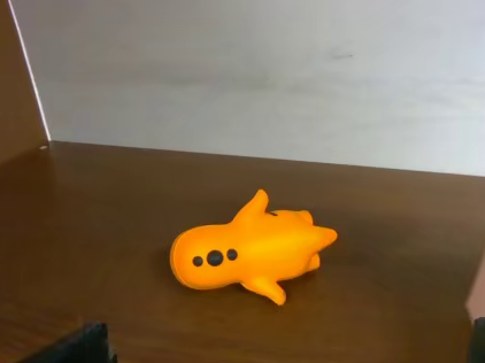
**Does the end effector need a leftward or rightward shift to align with the orange toy? Return JSON.**
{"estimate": "left"}

**how much further does the gripper need to advance to be level with the orange toy
Answer in m. Return JSON.**
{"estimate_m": 0.20}

